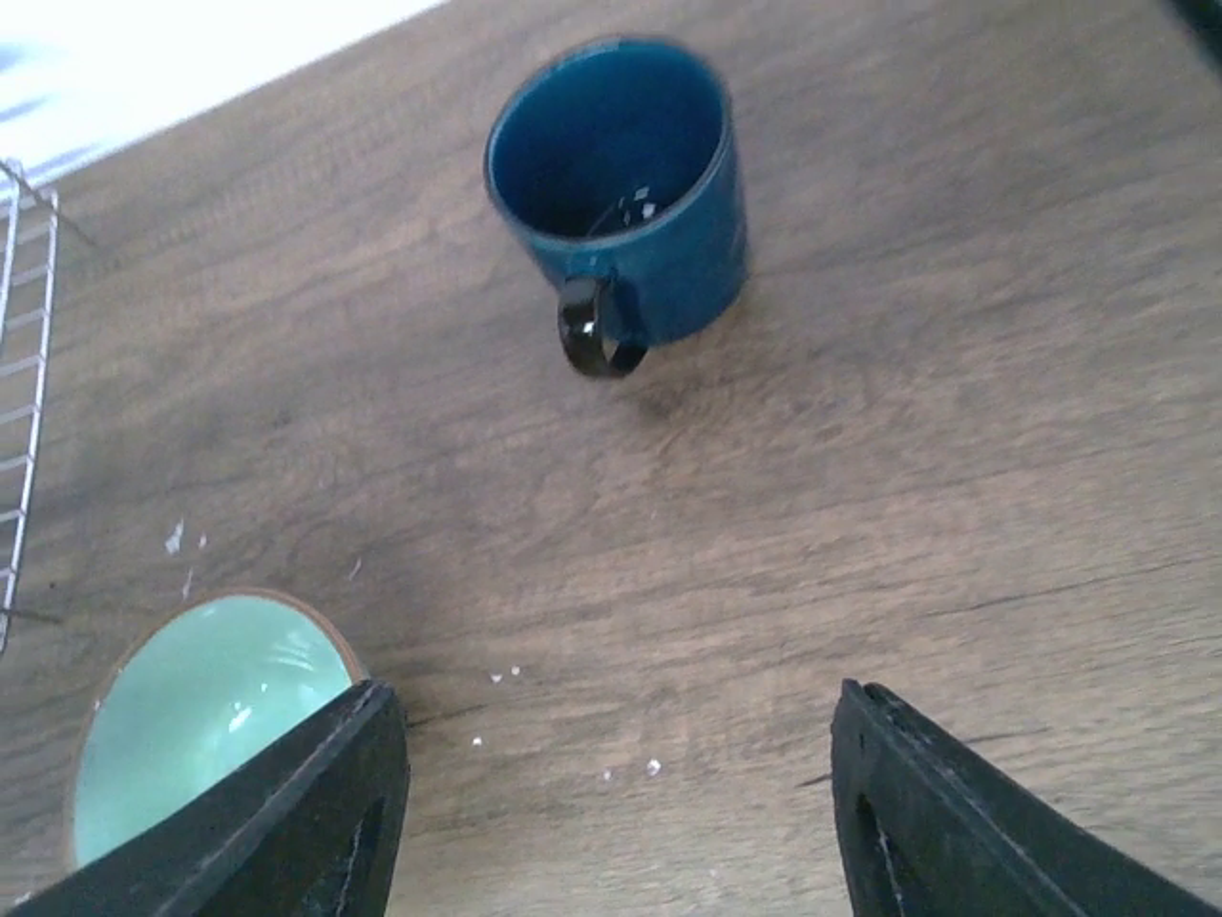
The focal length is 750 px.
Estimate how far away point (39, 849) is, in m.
0.33
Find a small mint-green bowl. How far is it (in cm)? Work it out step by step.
Pixel: (243, 663)
Opposite edges: (69, 789), (316, 612)
Size in pixels = sqrt((316 - 69)^2 + (789 - 612)^2) = 304 px
True size ≈ 11.0 cm
Depth = focal length * true size / size in pixels = 750 * 11.0 / 304 = 27.1 cm
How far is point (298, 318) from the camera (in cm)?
38.8
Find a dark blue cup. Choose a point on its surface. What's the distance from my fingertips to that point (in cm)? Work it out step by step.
Where the fingertips would meet: at (619, 727), depth ≈ 9.5 cm
Dark blue cup: at (608, 157), depth ≈ 31.0 cm
Forward = object depth - fingertip depth = 31.0 - 9.5 = 21.5 cm
Right of the fingertips ≈ -0.1 cm
Down from the fingertips ≈ -16.0 cm
Distance = sqrt(forward^2 + right^2 + down^2) = sqrt(21.5^2 + (-0.1)^2 + (-16.0)^2) = 26.8 cm
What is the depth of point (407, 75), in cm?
42.8
